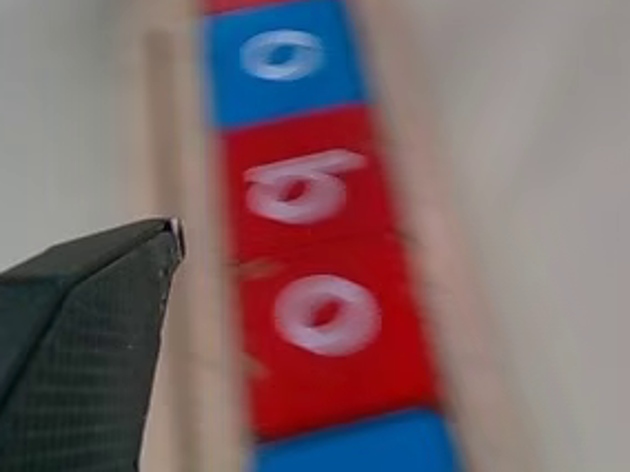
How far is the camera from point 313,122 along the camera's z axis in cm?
18.7

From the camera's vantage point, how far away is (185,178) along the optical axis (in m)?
0.192

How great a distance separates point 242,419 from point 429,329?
36mm

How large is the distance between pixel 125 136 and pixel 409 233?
7.1cm

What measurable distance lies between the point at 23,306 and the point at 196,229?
10.8cm

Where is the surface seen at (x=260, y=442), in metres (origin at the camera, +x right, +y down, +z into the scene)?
(-0.009, 0.035, 0.155)

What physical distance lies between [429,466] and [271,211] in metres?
0.060

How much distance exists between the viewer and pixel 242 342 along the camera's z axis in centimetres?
16.7

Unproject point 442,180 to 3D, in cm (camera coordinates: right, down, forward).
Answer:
(2.6, -1.1, 17.5)

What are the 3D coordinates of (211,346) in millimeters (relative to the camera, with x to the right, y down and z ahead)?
(-19, 20, 169)

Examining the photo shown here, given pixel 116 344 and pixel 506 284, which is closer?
pixel 116 344

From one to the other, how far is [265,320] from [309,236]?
0.019 metres

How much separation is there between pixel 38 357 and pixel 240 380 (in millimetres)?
94

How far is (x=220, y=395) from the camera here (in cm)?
16.3

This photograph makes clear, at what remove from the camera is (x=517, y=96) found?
18.4cm

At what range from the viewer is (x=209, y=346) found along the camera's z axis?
16.9cm

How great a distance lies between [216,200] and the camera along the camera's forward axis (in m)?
0.186

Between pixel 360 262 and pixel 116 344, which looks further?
pixel 360 262

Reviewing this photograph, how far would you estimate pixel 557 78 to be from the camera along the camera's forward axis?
0.185 meters

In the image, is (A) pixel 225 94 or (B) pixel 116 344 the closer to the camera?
(B) pixel 116 344

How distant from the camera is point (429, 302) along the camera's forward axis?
0.530 ft
